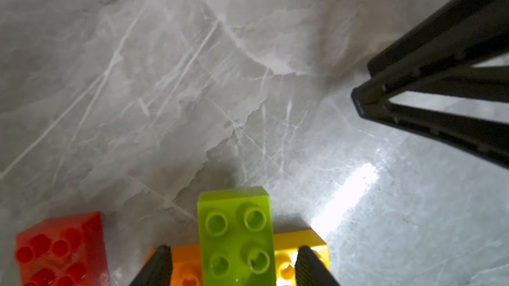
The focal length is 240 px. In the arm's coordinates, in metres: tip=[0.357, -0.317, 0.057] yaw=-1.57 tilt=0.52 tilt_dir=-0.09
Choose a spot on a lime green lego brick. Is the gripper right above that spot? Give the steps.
Lime green lego brick: pixel (233, 212)
Going straight down, the gripper lands at: (232, 254)
Gap right in the picture ≈ 0.001 m
Gap up in the picture ≈ 0.017 m
Picture right, in the arm's axes = (cos(yaw), sin(yaw)) = (cos(-1.57), sin(-1.57)) = (0.001, -1.000)
Picture up, in the arm's axes = (-sin(yaw), cos(yaw)) = (1.000, 0.001)
Move = gap right · picture right + gap up · picture up = 0.001 · (0.001, -1.000) + 0.017 · (1.000, 0.001) = (0.017, -0.001) m
Goal = tip + move = (0.357, -0.317) + (0.017, -0.001) = (0.374, -0.318) m
Length of the move = √(0.017² + (-0.001)²) = 0.017 m
Lined up (within 0.02 m)? 0.017 < 0.02, so yes
